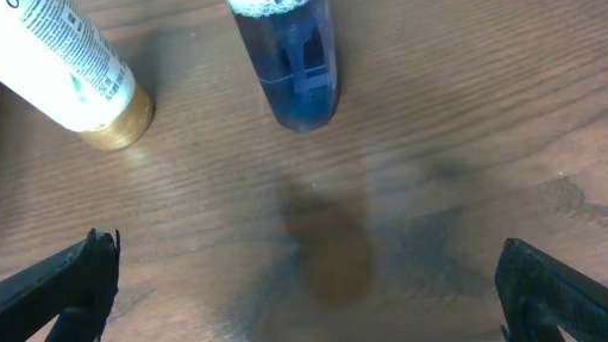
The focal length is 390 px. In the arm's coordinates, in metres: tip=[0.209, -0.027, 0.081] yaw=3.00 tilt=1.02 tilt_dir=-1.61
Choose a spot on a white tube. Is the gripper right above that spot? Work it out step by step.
White tube: pixel (26, 19)
Going straight down, the gripper lands at: (339, 317)
Offset right in the picture ~ -0.119 m
Offset up in the picture ~ 0.102 m
Picture right, in the arm's axes = (cos(yaw), sin(yaw)) = (cos(3.00), sin(3.00)) = (-0.990, 0.141)
Picture up, in the arm's axes = (-sin(yaw), cos(yaw)) = (-0.141, -0.990)
Move = offset right * picture right + offset up * picture up = -0.119 * (-0.990, 0.141) + 0.102 * (-0.141, -0.990) = (0.103, -0.118) m
Target = tip + move = (0.209, -0.027) + (0.103, -0.118) = (0.312, -0.145) m
Length of the move = sqrt(0.103**2 + (-0.118)**2) = 0.157 m
Lined up (within 0.02 m)? 0.157 >= 0.02, so no
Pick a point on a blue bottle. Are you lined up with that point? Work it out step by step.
Blue bottle: pixel (289, 44)
Going straight down, the gripper lands at: (339, 317)
Offset right in the picture ~ -0.011 m
Offset up in the picture ~ 0.095 m
Picture right, in the arm's axes = (cos(yaw), sin(yaw)) = (cos(3.00), sin(3.00)) = (-0.990, 0.141)
Picture up, in the arm's axes = (-sin(yaw), cos(yaw)) = (-0.141, -0.990)
Move = offset right * picture right + offset up * picture up = -0.011 * (-0.990, 0.141) + 0.095 * (-0.141, -0.990) = (-0.003, -0.096) m
Target = tip + move = (0.209, -0.027) + (-0.003, -0.096) = (0.206, -0.123) m
Length of the move = sqrt((-0.003)**2 + (-0.096)**2) = 0.096 m
Lined up (within 0.02 m)? 0.096 >= 0.02, so no
